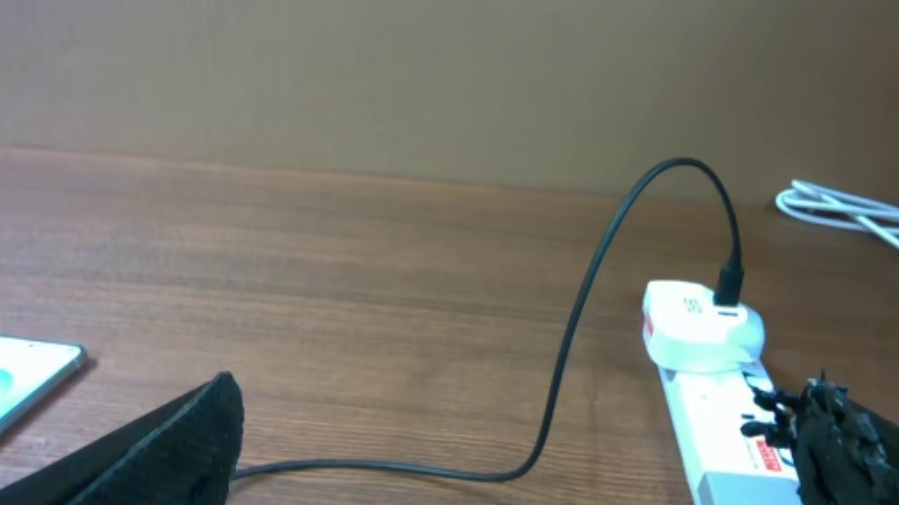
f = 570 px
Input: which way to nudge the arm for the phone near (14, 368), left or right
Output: left
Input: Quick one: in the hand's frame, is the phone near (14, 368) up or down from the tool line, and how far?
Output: down 148 mm
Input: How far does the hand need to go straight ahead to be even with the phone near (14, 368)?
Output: 178 mm
